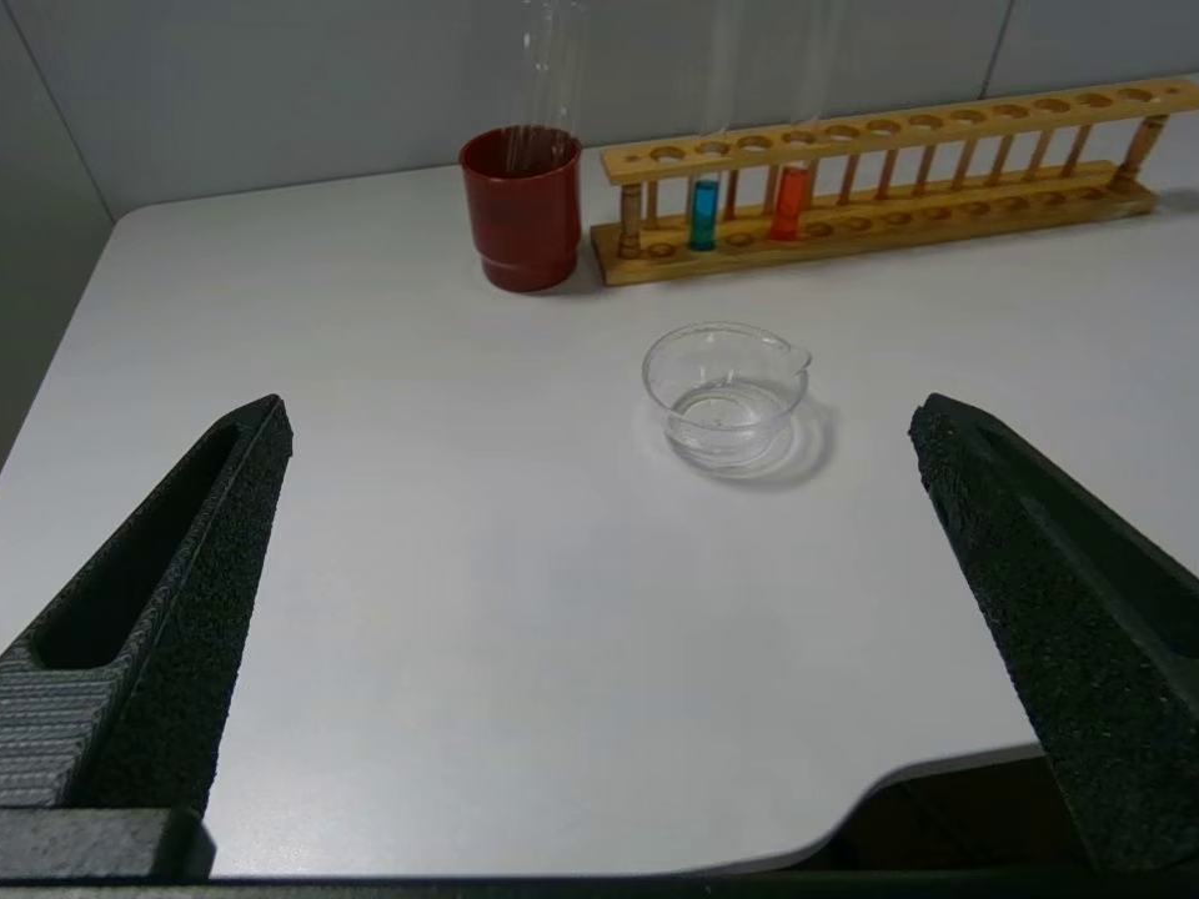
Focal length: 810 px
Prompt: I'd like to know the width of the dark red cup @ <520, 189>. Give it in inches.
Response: 2.9 in

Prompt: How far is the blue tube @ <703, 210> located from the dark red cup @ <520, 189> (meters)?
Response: 0.130 m

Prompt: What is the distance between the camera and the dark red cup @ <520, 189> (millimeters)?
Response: 514 mm

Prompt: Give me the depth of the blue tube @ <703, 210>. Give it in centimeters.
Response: 55.0 cm

